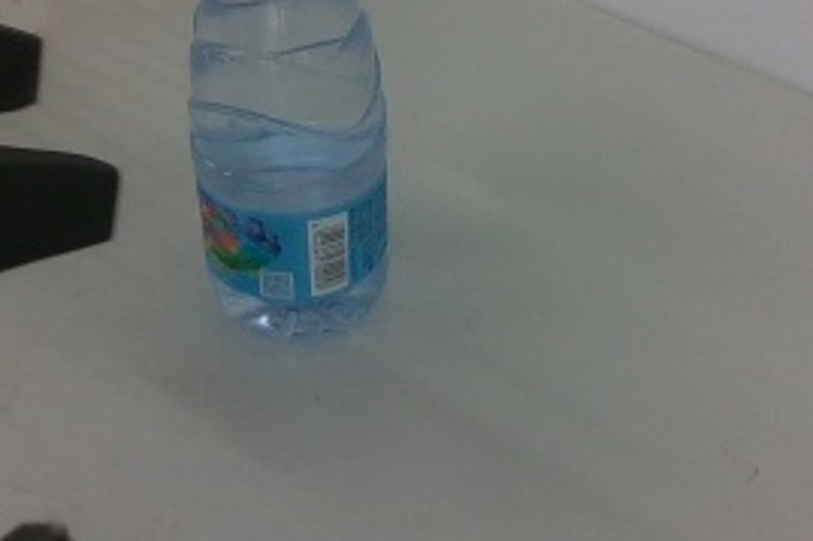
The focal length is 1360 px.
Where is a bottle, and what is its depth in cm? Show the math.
Position in the image: (288, 89)
Endpoints: (191, 93), (382, 93)
Apparent size = 382 - 191 = 191 px
Physical size: about 6.0 cm
Depth = focal length * physical size / apparent size = 1360 * 6.0 / 191 = 42.7 cm
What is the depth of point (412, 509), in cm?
43.4
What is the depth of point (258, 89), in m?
0.41
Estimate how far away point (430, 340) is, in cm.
49.5
